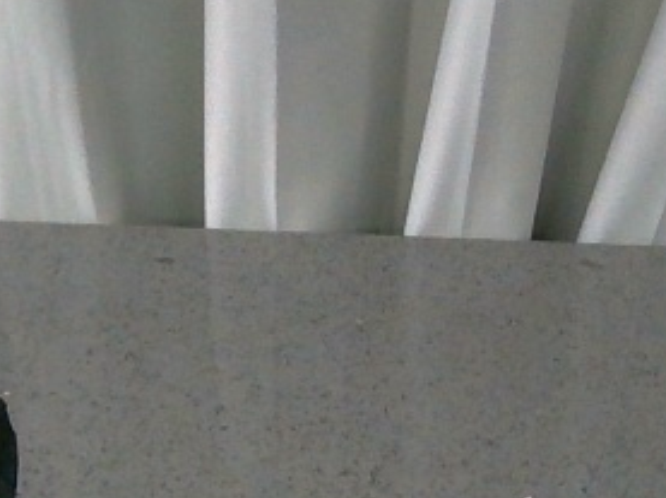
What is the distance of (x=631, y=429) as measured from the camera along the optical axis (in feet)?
1.662

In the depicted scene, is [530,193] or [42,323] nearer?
[42,323]

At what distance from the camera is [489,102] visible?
0.591 meters

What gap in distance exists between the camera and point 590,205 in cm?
65.0

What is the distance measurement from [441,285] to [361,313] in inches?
2.37

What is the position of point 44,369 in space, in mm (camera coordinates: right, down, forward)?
(-161, 67, 532)

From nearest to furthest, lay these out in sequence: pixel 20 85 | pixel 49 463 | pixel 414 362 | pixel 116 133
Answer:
pixel 49 463
pixel 414 362
pixel 20 85
pixel 116 133

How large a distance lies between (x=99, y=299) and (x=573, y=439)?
290 millimetres

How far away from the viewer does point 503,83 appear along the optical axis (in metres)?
0.583

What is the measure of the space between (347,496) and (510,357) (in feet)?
0.471

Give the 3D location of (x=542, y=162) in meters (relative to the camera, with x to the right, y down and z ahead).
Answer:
(0.137, -0.057, 0.629)

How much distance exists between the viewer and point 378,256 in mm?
636

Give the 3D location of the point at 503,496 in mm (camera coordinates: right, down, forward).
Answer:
(82, 119, 465)

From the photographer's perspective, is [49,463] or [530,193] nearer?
[49,463]

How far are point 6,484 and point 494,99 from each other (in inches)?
20.62

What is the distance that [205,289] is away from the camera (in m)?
0.599

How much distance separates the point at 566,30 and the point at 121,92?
0.283 metres

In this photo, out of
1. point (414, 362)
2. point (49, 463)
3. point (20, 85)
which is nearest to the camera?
point (49, 463)

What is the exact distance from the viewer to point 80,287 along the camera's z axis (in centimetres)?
59.7

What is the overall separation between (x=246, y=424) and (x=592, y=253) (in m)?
0.278

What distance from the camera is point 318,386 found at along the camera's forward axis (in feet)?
1.732

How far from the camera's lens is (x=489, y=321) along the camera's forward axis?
581 mm

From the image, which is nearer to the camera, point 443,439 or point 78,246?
point 443,439
